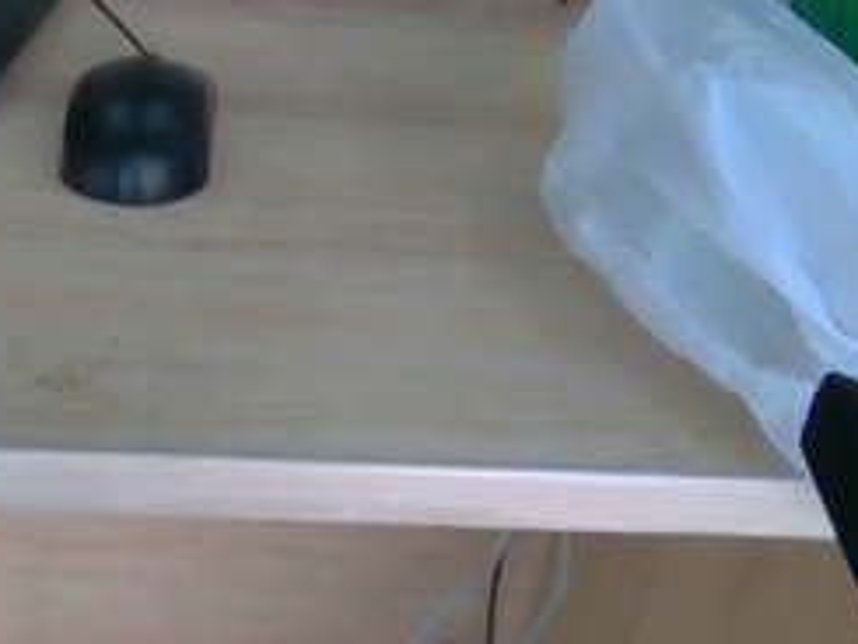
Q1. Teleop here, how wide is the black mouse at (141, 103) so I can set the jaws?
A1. 0.048 m wide.

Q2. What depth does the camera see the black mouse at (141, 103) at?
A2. 0.381 m or so.

